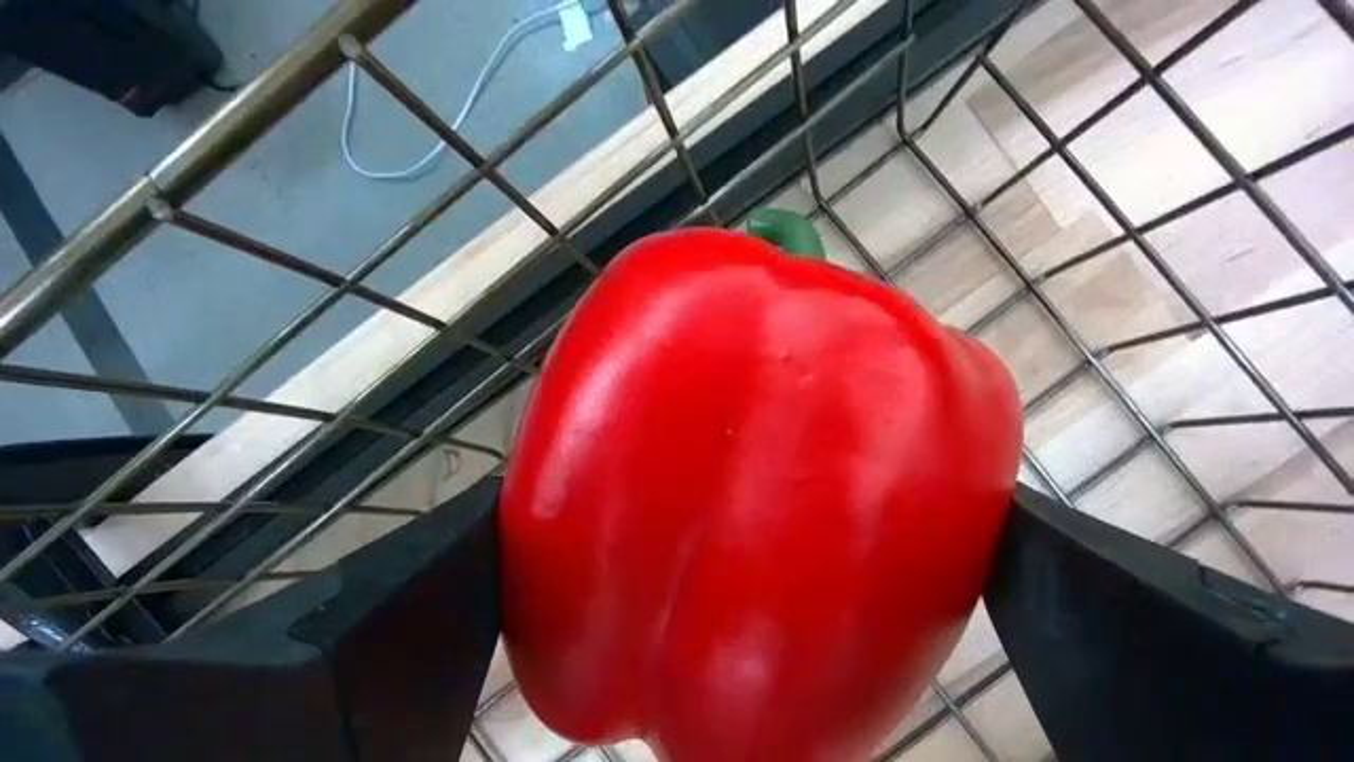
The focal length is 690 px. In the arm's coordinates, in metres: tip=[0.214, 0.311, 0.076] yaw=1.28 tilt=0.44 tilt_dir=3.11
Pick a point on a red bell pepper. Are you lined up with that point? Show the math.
Red bell pepper: pixel (764, 487)
Spot straight below the gripper: (746, 507)
Offset right in the picture ~ 0.003 m
Offset up in the picture ~ 0.005 m
Picture right, in the arm's axes = (cos(yaw), sin(yaw)) = (cos(1.28), sin(1.28)) = (0.287, 0.958)
Picture up, in the arm's axes = (-sin(yaw), cos(yaw)) = (-0.958, 0.287)
Move = offset right * picture right + offset up * picture up = 0.003 * (0.287, 0.958) + 0.005 * (-0.958, 0.287) = (-0.004, 0.004) m
New position = tip + move = (0.214, 0.311) + (-0.004, 0.004) = (0.210, 0.315) m
Distance to move = sqrt((-0.004)**2 + 0.004**2) = 0.006 m
Lined up (within 0.02 m)? 0.006 < 0.02, so yes
